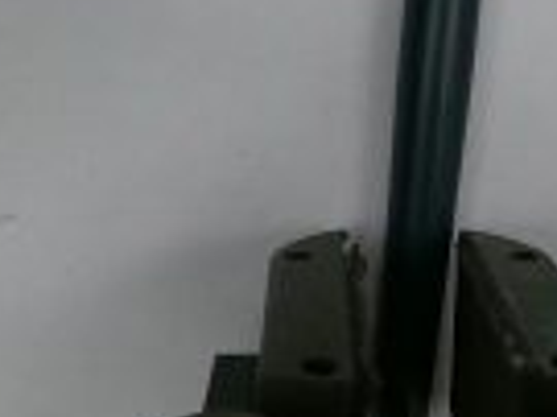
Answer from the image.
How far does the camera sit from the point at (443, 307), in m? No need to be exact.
0.10 m
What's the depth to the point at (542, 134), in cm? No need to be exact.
10 cm
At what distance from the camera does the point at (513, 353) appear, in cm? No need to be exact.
8 cm
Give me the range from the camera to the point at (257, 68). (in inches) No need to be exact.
4 in
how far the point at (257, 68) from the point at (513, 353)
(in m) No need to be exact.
0.05 m
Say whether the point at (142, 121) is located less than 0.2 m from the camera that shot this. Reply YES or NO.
YES
